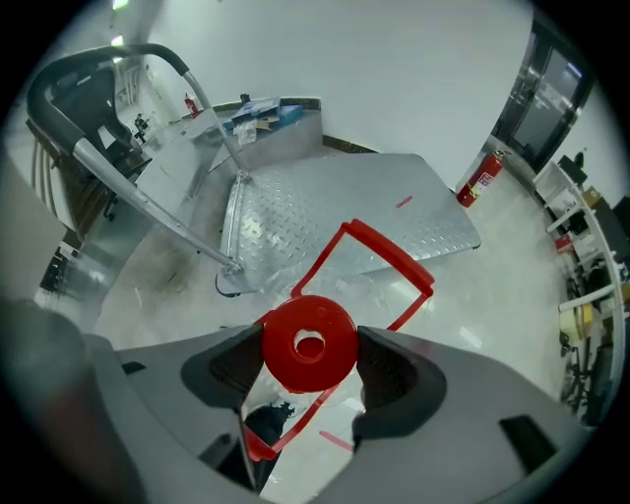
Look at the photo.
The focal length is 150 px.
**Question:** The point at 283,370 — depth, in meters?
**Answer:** Approx. 0.076m.

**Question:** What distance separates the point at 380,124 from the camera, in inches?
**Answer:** Approx. 26.9in.

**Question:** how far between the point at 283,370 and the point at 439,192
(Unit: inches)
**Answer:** Approx. 32.8in.

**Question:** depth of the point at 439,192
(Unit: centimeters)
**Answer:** Approx. 54.2cm.

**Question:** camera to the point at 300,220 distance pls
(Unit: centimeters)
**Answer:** Approx. 52.1cm.

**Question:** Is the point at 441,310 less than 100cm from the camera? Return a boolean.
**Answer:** True

